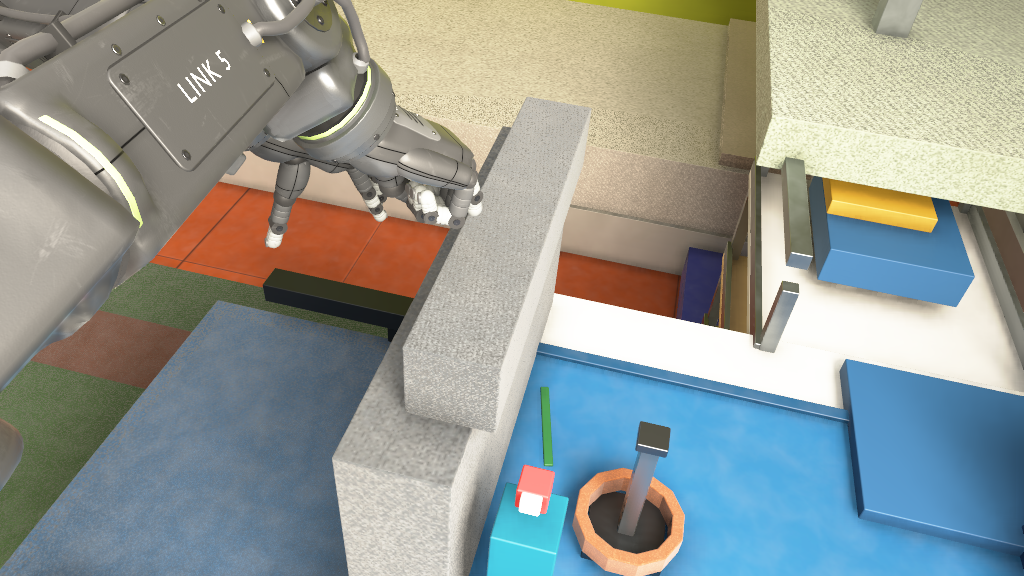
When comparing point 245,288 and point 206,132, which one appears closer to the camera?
point 206,132

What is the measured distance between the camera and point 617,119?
2398 mm

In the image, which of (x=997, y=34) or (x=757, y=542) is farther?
(x=997, y=34)

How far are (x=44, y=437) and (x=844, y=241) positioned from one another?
1.797 m

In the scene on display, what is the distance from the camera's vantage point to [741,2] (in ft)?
10.244

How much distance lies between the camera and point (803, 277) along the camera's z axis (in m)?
1.326

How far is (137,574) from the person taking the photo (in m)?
1.033

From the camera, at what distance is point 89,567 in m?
1.035

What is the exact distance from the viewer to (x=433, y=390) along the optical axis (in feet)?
2.040

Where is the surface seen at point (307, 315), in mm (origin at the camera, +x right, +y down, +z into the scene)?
(-587, 79, 2201)

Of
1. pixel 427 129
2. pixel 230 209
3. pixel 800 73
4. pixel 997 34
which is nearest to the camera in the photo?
pixel 427 129

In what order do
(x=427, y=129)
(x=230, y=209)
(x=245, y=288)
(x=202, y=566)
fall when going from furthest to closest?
1. (x=230, y=209)
2. (x=245, y=288)
3. (x=202, y=566)
4. (x=427, y=129)

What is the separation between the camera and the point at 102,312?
7.043 feet

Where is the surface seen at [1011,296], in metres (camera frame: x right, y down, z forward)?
(0.830, 0.014, 1.275)

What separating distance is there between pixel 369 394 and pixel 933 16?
57.85 inches

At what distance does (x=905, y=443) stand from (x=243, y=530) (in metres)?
0.911

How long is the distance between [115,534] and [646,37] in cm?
246.8

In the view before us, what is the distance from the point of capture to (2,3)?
22.76 inches

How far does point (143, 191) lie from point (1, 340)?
6.8 cm

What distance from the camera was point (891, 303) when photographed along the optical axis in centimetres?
128.9

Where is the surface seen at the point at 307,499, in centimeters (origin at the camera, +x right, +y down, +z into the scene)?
(-30.3, 31.3, 113.6)

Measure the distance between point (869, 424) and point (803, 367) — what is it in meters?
0.136

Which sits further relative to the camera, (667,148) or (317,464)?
(667,148)
